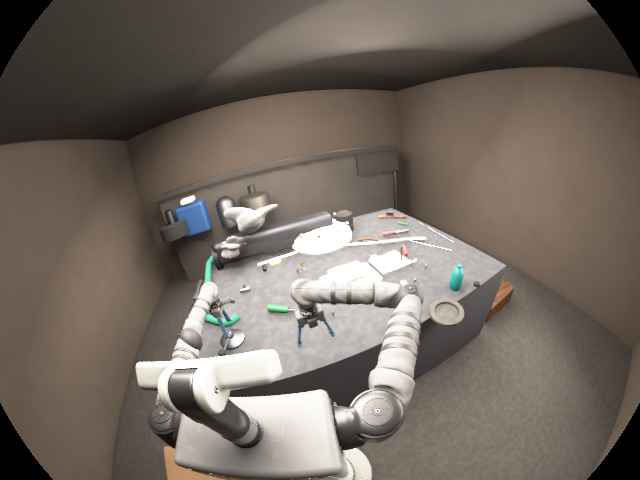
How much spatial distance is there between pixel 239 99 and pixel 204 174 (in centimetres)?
135.4

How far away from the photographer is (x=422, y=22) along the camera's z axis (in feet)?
3.03

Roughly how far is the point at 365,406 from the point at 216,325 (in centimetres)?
116.9

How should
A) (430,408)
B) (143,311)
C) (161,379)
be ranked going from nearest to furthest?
(161,379), (430,408), (143,311)

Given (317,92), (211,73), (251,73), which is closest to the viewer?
(211,73)

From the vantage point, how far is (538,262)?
1.80 m

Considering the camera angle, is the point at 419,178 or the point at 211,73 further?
the point at 419,178

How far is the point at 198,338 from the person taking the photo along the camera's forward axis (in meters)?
0.64

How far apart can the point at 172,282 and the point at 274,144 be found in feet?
10.09

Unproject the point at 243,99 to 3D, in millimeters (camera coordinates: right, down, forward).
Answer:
(-1230, -2258, 2820)

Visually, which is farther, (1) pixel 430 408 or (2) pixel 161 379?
(1) pixel 430 408

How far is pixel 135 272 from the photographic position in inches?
92.49

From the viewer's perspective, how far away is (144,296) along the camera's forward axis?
95.32 inches

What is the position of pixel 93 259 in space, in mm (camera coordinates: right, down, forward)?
(-2586, 223, 1486)

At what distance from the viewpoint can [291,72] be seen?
2.08 metres

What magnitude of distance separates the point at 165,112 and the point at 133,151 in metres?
1.16

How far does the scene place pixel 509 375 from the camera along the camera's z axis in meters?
1.05

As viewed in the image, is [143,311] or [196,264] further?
[196,264]

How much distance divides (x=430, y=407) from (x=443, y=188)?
3.39 meters

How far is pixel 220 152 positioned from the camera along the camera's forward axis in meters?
3.08

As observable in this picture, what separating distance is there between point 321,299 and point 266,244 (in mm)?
1339

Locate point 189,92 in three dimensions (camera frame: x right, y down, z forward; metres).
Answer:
(-1.521, -1.719, 1.783)

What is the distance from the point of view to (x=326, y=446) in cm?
23.4
